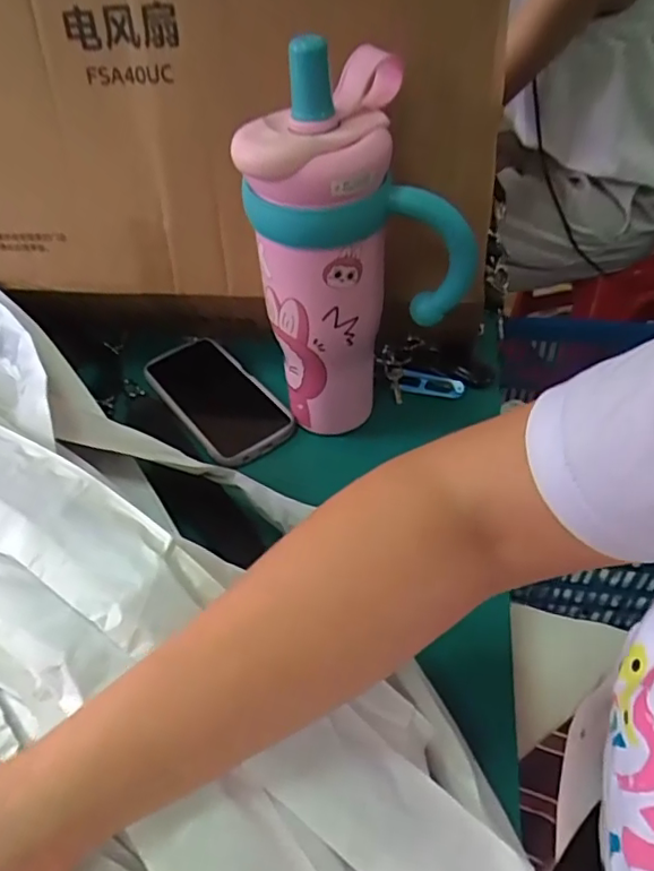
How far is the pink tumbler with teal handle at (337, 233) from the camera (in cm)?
48.6
